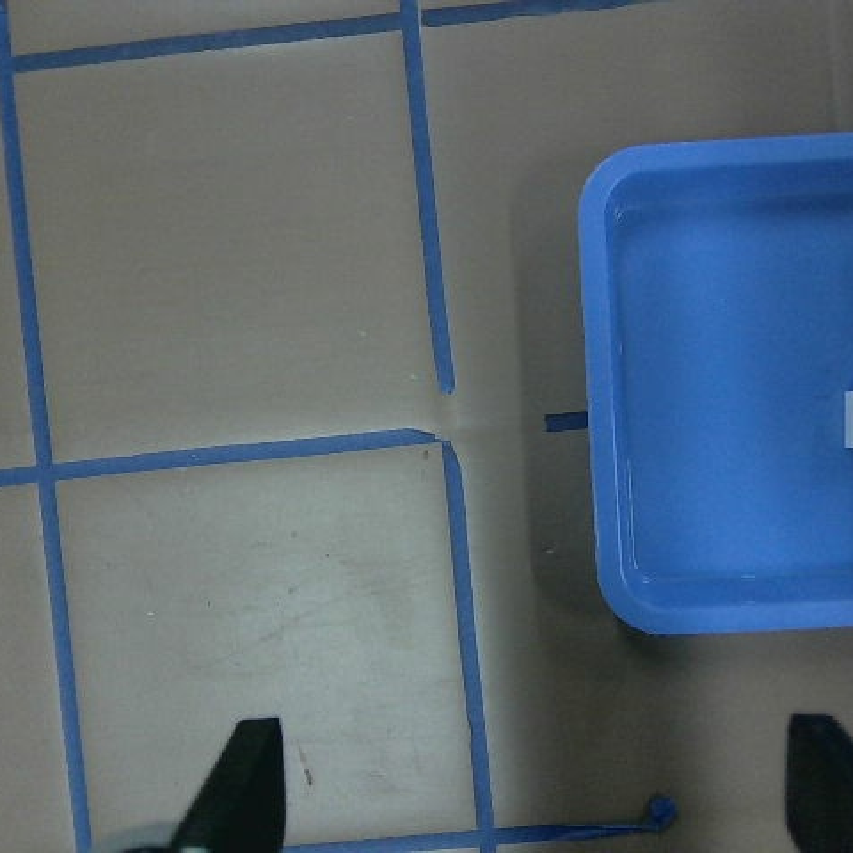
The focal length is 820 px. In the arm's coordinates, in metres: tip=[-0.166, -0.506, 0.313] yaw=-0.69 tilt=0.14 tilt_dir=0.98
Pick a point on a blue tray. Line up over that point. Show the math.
Blue tray: pixel (768, 276)
Spot straight below the gripper: (510, 539)
Gap right in the picture ≈ 0.152 m
Gap up in the picture ≈ 0.147 m
Picture right, in the arm's axes = (cos(yaw), sin(yaw)) = (cos(-0.69), sin(-0.69)) = (0.771, -0.637)
Picture up, in the arm's axes = (-sin(yaw), cos(yaw)) = (0.637, 0.771)
Move = gap right × picture right + gap up × picture up = 0.152 × (0.771, -0.637) + 0.147 × (0.637, 0.771) = (0.211, 0.017) m
New position = tip + move = (-0.166, -0.506) + (0.211, 0.017) = (0.045, -0.489) m
Length of the move = √(0.211² + 0.017²) = 0.212 m
Lined up before moving (within 0.02 m)? 0.212 ≥ 0.02, so no
